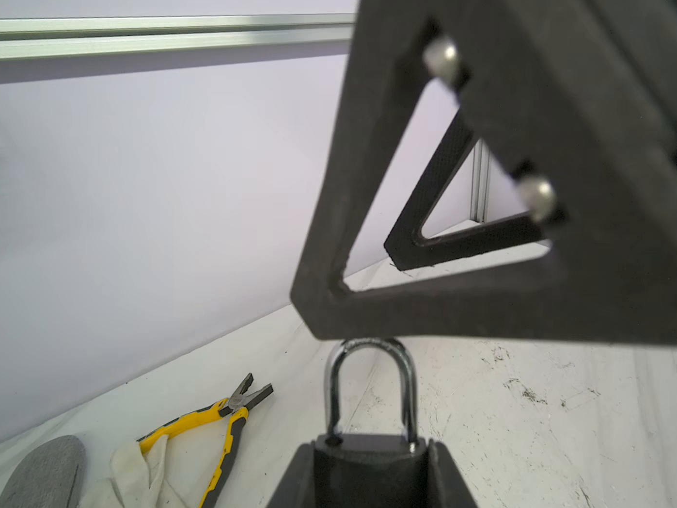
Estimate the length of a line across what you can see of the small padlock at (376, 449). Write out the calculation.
Real size ~ 3.0 cm
Endpoints: (315, 449), (427, 449)
Size in the image = 427 - 315 = 112 px
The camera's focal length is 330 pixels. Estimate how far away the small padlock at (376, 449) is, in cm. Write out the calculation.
Depth = focal length * real size / size in the image = 330 * 3.0 / 112 = 8.8 cm
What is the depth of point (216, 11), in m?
0.399
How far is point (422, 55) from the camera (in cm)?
4.8
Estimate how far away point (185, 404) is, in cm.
42.8
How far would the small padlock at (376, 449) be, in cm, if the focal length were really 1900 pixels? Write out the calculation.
Depth = focal length * real size / size in the image = 1900 * 3.0 / 112 = 50.9 cm
